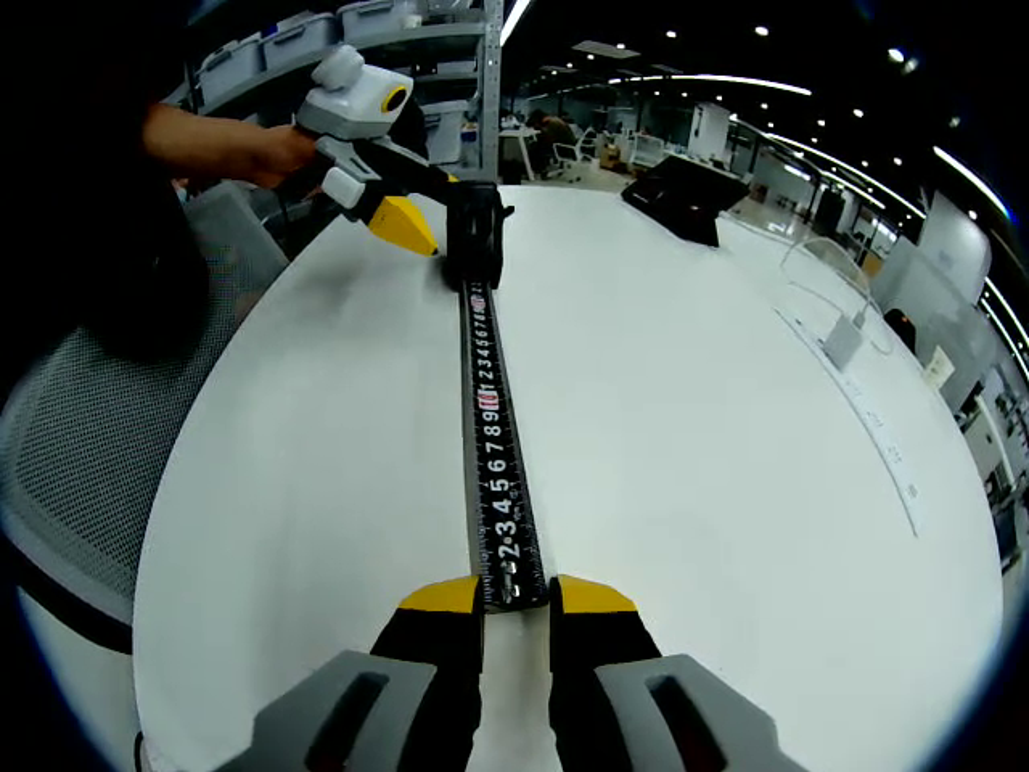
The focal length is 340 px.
[INFO] the tape measure at (512, 574) z-depth (m): 0.113
[INFO] true width of the tape measure at (512, 574) (m): 0.024
